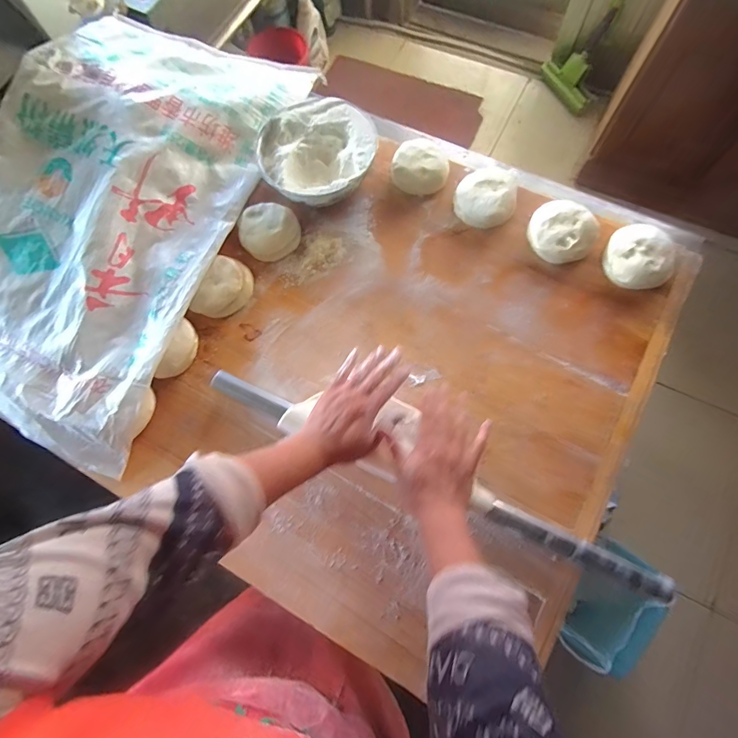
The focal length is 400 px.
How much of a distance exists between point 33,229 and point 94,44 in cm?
41.8

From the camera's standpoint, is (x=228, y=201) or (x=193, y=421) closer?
(x=193, y=421)

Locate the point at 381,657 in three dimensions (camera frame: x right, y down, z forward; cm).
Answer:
(1.5, 36.2, 50.5)

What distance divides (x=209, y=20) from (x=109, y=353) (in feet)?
3.982

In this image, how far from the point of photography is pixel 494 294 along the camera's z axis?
2.118 feet

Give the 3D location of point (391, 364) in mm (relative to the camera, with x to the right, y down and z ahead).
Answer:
(31, -6, 560)

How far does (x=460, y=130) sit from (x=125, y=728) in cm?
206.3

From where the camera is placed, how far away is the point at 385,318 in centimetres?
64.4

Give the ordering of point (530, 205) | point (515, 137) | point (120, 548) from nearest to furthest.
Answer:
point (120, 548) < point (530, 205) < point (515, 137)

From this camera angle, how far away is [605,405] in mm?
580

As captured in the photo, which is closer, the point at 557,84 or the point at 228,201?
the point at 228,201

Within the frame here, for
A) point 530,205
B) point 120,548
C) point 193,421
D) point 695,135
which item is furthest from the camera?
point 695,135

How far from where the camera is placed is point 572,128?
1.727m

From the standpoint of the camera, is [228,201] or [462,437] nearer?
[462,437]

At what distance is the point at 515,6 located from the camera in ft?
6.437

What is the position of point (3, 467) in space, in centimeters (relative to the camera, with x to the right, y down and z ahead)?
(-121.9, 32.9, 134.1)

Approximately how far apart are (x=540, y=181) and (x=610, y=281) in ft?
0.820

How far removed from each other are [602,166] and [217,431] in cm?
168.4

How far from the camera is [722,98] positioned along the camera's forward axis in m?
1.153

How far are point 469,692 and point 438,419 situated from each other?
29.6cm

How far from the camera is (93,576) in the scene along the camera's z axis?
275 mm

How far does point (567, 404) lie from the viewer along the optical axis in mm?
589

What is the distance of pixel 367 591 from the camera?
53.5 cm
